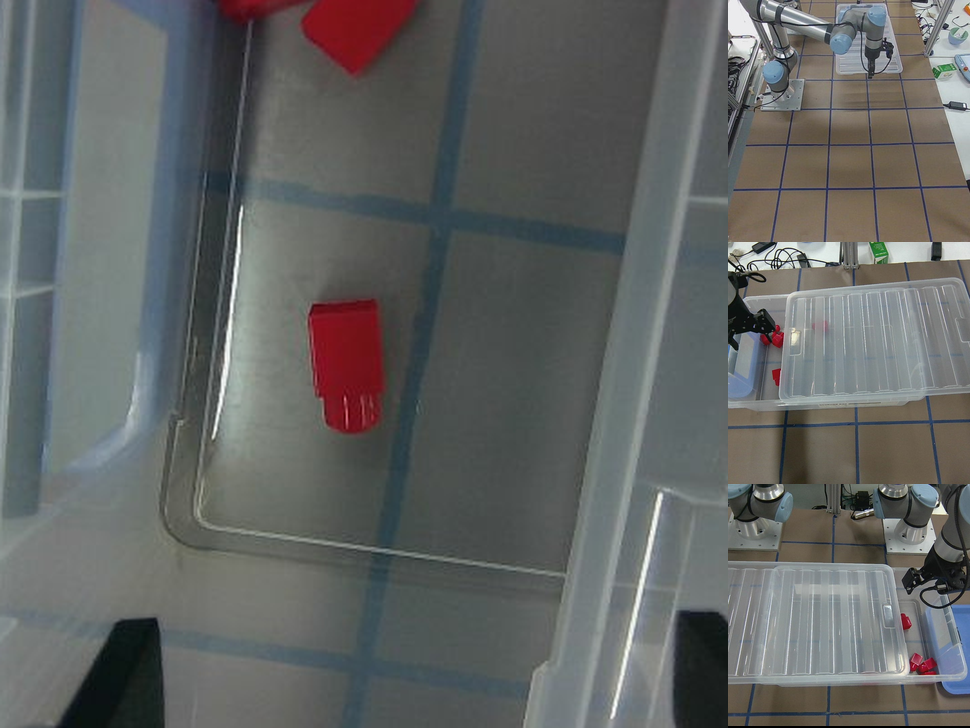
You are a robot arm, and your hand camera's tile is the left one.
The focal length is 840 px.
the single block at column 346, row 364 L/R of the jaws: left
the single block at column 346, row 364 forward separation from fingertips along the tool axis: 0.214 m
